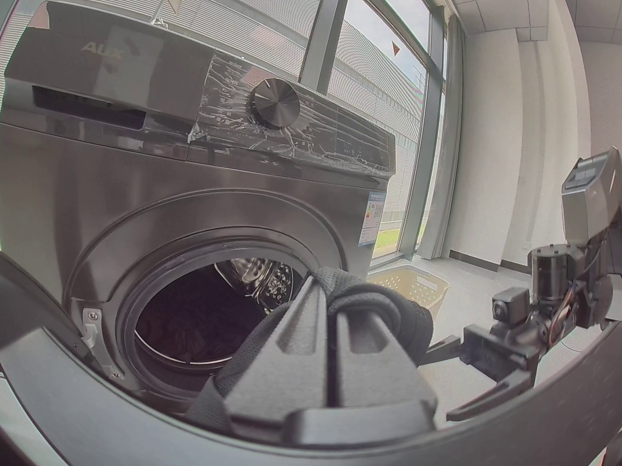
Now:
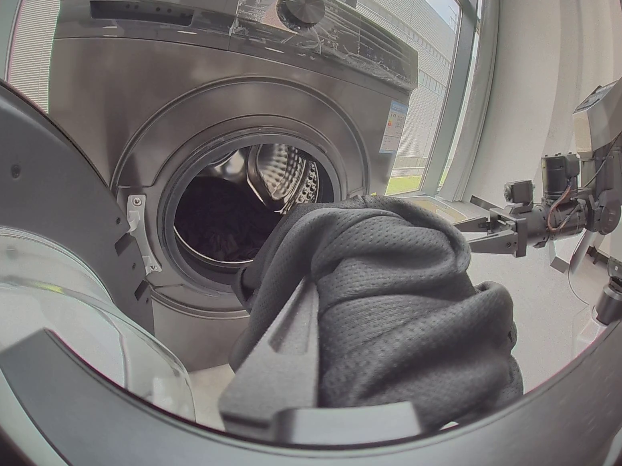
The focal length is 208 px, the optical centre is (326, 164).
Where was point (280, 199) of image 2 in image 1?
[250, 282]
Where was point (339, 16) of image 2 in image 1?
[315, 111]
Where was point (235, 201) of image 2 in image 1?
[202, 287]
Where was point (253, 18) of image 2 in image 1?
[216, 122]
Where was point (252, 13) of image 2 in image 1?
[215, 115]
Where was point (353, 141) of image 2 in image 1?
[330, 240]
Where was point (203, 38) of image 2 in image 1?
[160, 146]
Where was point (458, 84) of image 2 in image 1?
[428, 143]
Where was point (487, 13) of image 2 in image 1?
[452, 74]
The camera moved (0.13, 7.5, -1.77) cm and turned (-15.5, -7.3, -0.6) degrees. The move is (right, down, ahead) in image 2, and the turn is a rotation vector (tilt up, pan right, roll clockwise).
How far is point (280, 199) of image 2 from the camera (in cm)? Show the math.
In image 1: (250, 282)
Lens distortion: too large to triangulate
Depth ≈ 67.9 cm
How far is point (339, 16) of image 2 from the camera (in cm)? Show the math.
In image 1: (315, 111)
Lens distortion: too large to triangulate
Depth ≈ 27.0 cm
